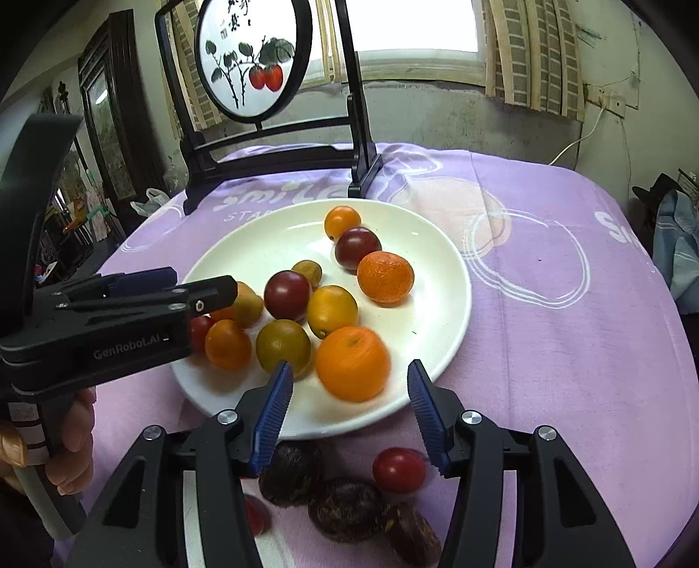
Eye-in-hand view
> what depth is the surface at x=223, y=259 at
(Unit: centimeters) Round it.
27 centimeters
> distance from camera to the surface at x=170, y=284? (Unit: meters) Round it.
0.17 meters
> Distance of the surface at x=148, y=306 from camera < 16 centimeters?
Yes
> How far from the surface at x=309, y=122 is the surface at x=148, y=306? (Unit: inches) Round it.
14 inches
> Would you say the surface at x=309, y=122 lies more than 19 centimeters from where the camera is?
Yes
